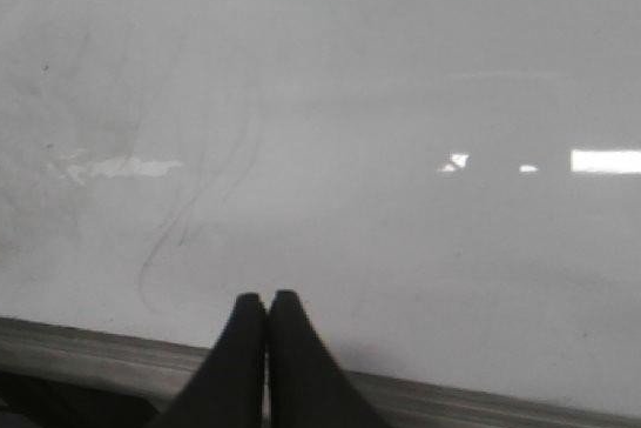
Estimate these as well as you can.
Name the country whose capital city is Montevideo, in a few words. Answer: Uruguay
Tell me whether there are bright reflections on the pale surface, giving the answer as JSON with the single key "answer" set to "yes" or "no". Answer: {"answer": "yes"}
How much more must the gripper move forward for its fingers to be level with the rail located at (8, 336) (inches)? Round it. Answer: ~4 inches
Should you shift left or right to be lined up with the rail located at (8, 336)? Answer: left
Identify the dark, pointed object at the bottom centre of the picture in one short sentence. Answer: It is the pair of dark fingers of a gripper.
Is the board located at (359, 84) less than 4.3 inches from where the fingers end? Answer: yes
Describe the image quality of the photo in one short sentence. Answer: The photo is rather soft and grainy, with dull grey tones.
